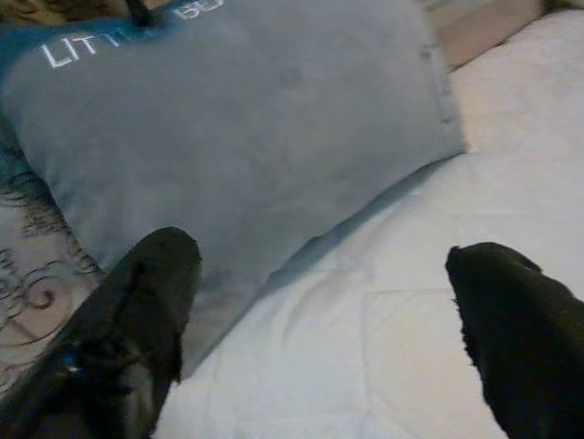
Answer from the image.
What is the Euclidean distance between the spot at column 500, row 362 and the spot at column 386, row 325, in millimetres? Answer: approx. 218 millimetres
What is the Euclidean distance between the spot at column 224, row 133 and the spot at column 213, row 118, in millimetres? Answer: approx. 12 millimetres
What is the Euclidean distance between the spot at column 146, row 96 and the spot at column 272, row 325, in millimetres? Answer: approx. 188 millimetres
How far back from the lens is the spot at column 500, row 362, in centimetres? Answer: approx. 7.9 centimetres
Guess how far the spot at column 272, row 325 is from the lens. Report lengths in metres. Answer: approx. 0.306 metres
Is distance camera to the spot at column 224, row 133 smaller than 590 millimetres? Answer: yes
